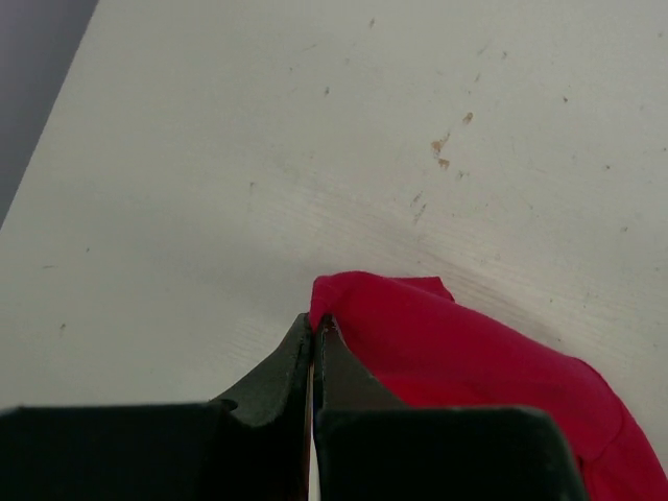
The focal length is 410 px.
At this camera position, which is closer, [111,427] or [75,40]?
[111,427]

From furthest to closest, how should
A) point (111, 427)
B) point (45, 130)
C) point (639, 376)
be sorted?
1. point (45, 130)
2. point (639, 376)
3. point (111, 427)

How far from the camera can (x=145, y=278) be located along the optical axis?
30.8 centimetres

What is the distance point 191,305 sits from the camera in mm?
304

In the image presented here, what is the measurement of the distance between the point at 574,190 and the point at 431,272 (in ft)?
0.39

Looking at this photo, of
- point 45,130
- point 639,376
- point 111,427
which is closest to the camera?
point 111,427

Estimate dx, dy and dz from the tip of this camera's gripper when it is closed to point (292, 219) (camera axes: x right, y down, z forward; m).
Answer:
(-0.027, -0.050, 0.154)

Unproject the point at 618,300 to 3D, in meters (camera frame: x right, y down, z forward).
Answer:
(0.194, 0.032, 0.281)

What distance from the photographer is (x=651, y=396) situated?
0.28m

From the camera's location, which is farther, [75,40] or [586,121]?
[75,40]

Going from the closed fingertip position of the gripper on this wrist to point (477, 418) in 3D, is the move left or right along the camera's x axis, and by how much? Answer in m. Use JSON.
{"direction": "right", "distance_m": 0.019}

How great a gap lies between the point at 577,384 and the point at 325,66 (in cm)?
28.1

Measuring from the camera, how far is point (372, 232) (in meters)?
0.30

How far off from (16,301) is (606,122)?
0.47 m

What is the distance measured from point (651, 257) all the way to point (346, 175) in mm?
223

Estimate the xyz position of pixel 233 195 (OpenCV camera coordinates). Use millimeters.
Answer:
(-81, -44, 307)

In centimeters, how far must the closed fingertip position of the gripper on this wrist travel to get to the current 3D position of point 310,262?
15.3

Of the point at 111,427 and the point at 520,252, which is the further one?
the point at 520,252

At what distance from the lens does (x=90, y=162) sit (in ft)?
1.04

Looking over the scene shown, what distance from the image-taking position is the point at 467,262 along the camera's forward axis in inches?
11.45

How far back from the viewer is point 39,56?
32.6cm

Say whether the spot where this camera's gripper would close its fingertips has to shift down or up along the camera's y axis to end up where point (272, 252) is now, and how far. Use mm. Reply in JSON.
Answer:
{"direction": "up", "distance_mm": 26}

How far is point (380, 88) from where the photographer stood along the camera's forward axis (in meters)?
0.30

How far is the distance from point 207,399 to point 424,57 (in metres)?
0.30

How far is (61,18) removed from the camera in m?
0.33

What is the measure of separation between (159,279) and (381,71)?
229mm

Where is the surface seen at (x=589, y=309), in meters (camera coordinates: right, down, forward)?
(0.174, 0.039, 0.282)
